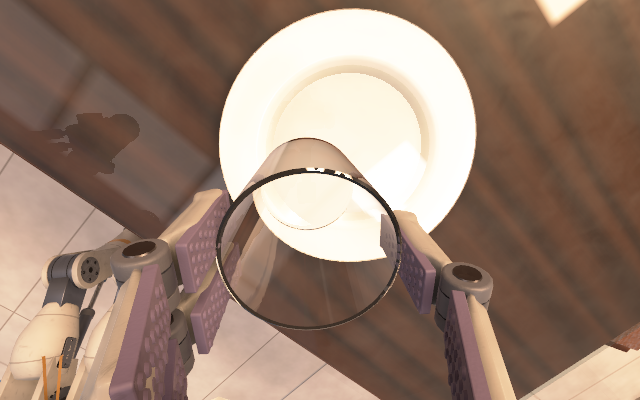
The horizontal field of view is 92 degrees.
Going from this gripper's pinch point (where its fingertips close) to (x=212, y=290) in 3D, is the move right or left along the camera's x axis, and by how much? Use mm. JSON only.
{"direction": "left", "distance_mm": 35}

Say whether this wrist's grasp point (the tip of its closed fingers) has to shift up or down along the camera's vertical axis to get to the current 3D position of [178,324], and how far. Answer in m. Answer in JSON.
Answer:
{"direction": "down", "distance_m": 0.018}

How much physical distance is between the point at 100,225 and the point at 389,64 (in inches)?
50.27

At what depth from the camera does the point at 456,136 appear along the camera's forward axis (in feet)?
1.04

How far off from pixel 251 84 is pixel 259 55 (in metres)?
0.03

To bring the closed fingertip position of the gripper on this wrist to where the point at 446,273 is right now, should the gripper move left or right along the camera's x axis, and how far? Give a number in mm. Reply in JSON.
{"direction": "right", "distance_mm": 43}

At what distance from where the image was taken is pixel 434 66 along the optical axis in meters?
0.29

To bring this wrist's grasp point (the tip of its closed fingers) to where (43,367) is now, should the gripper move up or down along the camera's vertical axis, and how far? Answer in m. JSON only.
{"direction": "down", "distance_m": 0.316}

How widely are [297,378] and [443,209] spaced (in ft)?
4.86

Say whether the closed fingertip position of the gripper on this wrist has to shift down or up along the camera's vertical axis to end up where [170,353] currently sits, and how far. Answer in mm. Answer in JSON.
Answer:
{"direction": "down", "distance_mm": 23}

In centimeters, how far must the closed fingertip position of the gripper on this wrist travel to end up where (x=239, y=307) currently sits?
134.1

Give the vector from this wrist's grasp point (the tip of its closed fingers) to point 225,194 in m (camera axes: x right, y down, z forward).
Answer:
(-0.036, -0.023, 0.002)

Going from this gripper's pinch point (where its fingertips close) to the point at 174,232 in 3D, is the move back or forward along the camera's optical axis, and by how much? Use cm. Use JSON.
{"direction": "back", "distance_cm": 3.4}

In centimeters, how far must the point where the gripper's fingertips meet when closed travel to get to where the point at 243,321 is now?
139.0

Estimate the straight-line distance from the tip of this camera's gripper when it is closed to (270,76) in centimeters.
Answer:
20.9

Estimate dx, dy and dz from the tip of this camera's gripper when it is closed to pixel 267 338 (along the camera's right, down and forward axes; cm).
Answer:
(-23.6, 61.2, 128.9)

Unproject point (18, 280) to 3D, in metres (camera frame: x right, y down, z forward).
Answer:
(-1.202, 0.321, 1.240)

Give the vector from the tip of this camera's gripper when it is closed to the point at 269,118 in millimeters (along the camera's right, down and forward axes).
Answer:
(-45, -100, 174)

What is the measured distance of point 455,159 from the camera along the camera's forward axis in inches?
12.81

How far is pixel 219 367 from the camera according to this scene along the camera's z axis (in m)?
1.47
